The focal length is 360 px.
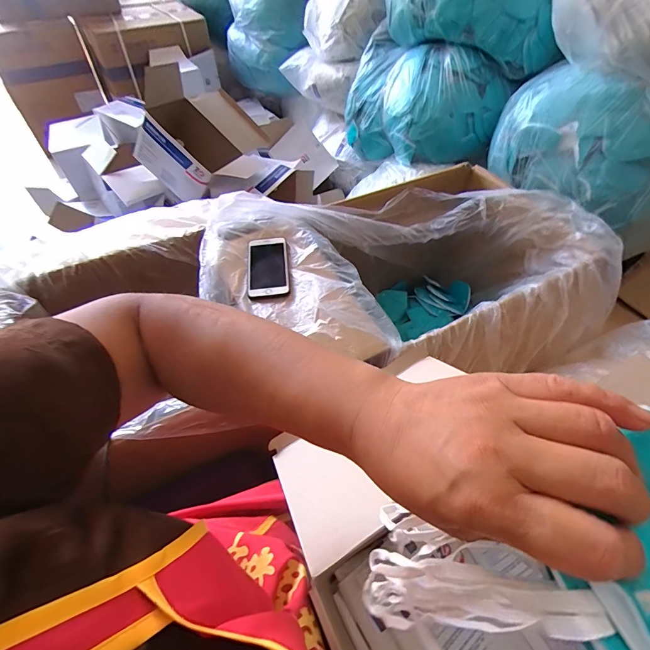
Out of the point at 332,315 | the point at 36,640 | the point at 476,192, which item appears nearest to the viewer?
the point at 36,640

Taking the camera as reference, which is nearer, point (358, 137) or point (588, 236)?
point (588, 236)

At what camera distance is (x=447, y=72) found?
1212 millimetres

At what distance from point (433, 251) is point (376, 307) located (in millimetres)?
623

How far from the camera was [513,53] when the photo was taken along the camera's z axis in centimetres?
115.2

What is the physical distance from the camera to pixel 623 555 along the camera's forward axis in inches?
5.16

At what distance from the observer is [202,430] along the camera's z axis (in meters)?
0.567

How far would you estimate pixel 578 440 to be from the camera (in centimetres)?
15.1

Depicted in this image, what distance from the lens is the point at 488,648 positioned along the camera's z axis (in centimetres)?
34.4

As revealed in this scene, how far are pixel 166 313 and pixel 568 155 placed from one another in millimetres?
1141

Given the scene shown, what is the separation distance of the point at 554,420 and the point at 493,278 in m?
1.013

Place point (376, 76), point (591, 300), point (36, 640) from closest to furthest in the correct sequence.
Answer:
point (36, 640) < point (591, 300) < point (376, 76)

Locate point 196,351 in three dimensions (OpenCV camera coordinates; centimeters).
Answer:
(-9.2, 1.9, 26.2)

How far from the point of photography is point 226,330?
0.862 ft

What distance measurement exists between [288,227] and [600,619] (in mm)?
747

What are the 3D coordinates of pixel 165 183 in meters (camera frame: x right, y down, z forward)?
(-0.560, -0.496, 1.278)

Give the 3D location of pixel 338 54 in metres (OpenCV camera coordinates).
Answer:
(0.057, -1.138, 1.535)

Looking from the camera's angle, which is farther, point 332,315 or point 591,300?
point 591,300

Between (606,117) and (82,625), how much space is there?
128.5 cm

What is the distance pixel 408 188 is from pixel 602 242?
1.479 ft

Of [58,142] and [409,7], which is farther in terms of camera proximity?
[58,142]

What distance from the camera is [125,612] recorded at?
0.561 feet

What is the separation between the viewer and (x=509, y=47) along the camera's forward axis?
1.143 metres
